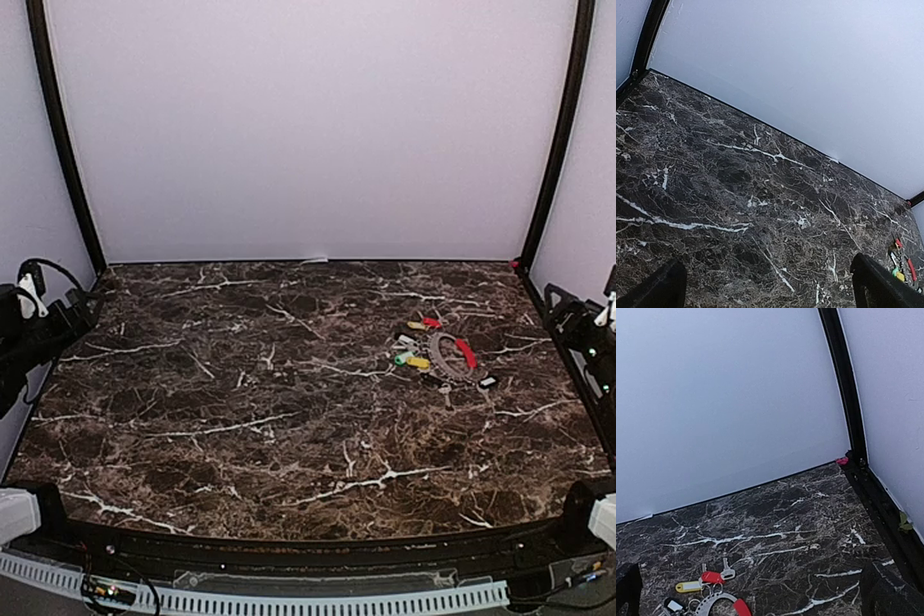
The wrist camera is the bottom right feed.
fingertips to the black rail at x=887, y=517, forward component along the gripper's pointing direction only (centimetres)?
24.8 centimetres
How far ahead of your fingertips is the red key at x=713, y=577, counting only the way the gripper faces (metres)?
0.204 metres
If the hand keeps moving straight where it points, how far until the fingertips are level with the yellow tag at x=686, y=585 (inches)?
7.5 inches
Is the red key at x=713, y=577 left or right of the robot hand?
left
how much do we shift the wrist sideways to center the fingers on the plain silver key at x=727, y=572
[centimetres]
3.8 centimetres to the left
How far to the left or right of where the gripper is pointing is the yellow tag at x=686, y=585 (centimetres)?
10.7 centimetres to the left
